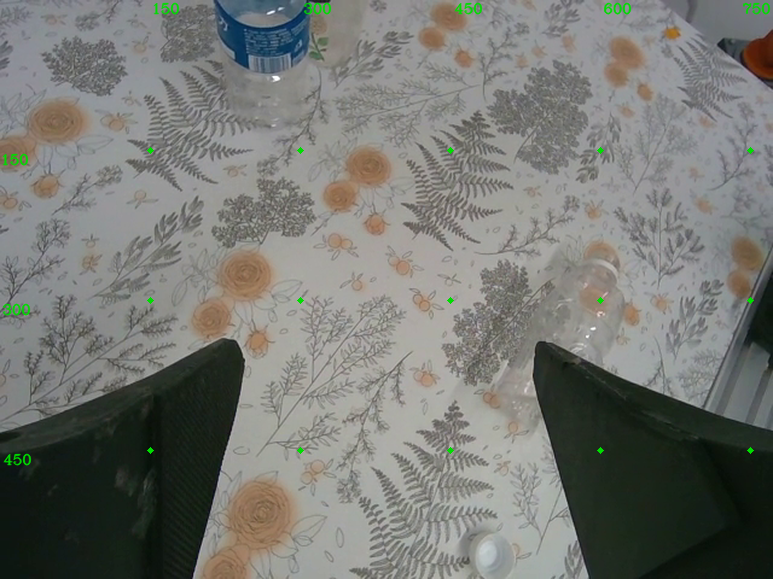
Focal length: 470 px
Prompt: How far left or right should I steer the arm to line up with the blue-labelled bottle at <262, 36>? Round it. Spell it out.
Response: Left by eight centimetres

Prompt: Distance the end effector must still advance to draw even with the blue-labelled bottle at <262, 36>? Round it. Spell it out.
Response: Twenty-five centimetres

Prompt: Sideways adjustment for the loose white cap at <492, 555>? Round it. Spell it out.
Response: Right by eight centimetres

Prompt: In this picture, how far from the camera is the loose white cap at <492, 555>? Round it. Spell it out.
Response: Thirty-four centimetres

